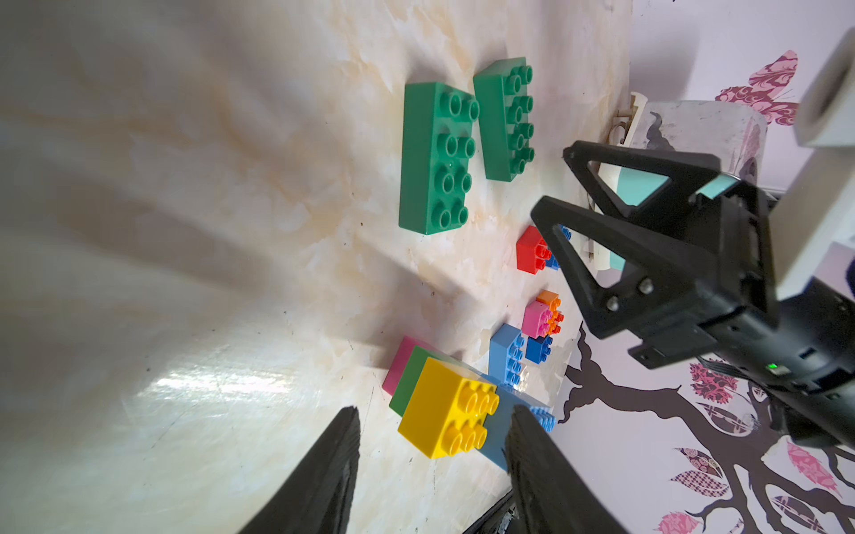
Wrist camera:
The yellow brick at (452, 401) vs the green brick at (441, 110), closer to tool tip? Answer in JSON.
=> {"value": "yellow brick"}
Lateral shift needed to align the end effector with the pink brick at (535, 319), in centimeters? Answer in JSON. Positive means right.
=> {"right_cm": 12.2}
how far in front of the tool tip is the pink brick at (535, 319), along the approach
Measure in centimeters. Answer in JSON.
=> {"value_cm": 21.4}
